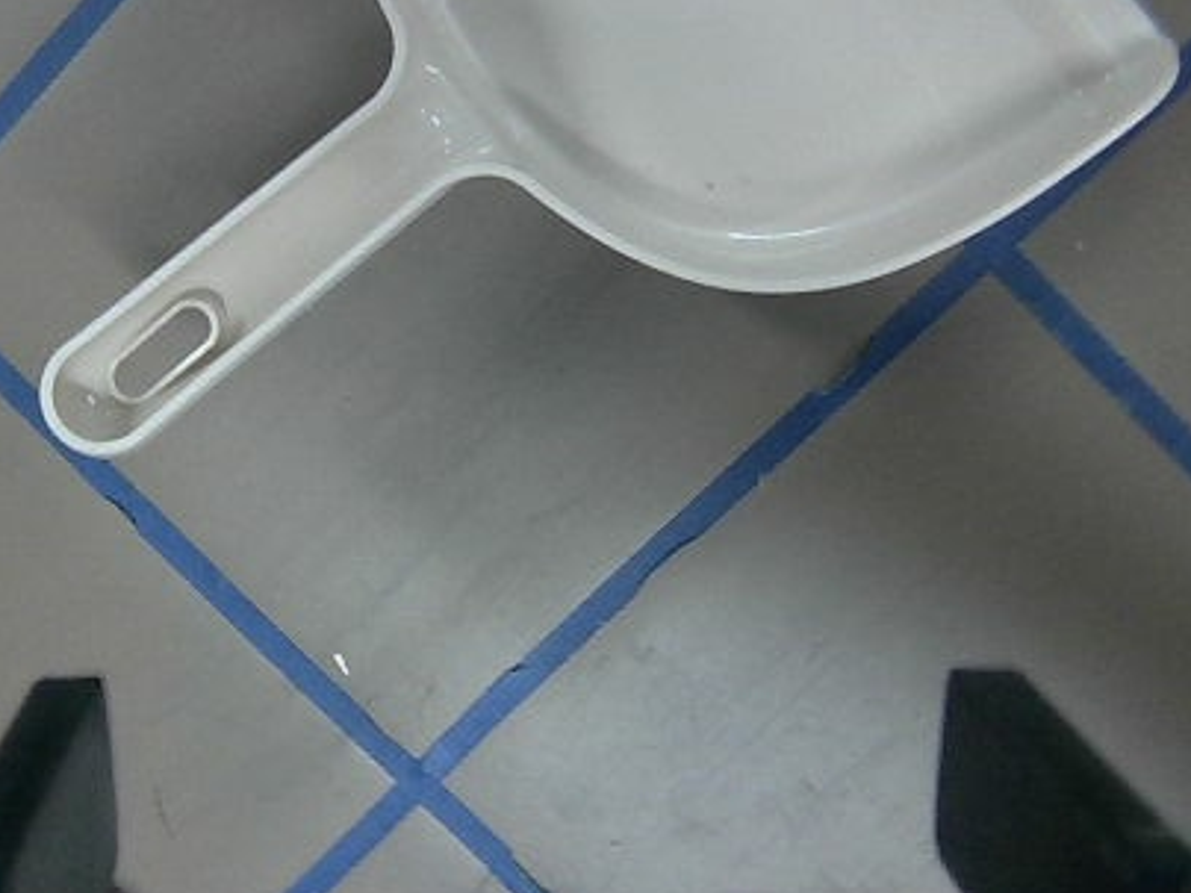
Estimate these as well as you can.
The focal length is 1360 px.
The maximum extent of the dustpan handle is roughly 6 inches.
